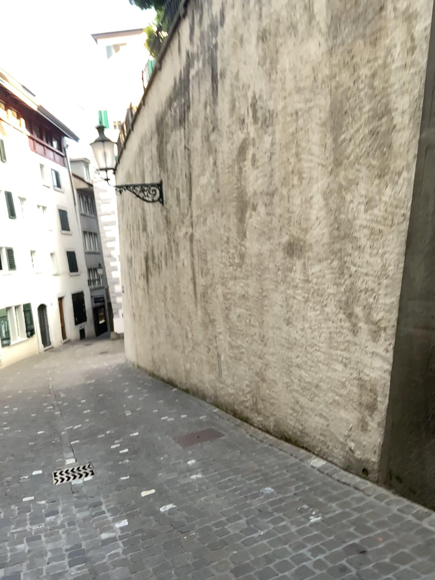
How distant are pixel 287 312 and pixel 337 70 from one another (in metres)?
1.90

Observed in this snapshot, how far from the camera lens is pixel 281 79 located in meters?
3.97

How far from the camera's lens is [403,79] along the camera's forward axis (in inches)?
102

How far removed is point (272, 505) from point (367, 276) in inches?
61.5

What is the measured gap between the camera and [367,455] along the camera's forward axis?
10.2 ft

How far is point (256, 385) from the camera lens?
16.2ft

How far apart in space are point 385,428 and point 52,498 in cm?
265

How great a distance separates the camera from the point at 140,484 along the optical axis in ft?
12.7

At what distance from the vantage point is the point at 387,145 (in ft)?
9.06

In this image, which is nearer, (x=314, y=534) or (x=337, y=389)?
(x=314, y=534)

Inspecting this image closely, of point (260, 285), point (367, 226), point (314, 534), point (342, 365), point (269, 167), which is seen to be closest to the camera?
point (314, 534)

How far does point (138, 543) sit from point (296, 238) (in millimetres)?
2417

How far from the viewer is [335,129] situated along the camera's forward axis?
3244 millimetres

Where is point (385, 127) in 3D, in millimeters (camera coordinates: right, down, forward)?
(964, -896, 2768)

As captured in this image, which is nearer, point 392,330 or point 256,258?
point 392,330

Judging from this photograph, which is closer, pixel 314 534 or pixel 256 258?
pixel 314 534

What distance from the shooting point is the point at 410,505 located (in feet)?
8.95

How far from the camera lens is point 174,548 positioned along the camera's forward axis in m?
2.79

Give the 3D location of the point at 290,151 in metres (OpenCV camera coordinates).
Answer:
(0.59, -1.06, 3.88)

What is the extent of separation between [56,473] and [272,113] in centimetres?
376

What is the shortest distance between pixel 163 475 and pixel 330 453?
139 cm

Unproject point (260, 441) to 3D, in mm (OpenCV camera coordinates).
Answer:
(422, 1514, 4637)

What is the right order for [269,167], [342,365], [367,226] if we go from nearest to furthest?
1. [367,226]
2. [342,365]
3. [269,167]
